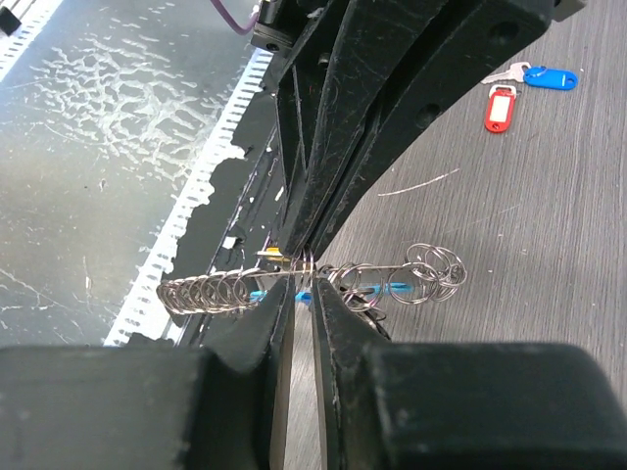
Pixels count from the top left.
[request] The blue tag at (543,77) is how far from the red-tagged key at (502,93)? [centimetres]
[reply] 4.6 centimetres
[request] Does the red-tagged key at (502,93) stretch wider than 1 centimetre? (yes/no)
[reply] yes
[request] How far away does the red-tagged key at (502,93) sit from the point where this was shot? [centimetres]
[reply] 37.9 centimetres
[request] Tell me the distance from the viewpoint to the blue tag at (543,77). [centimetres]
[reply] 38.2 centimetres
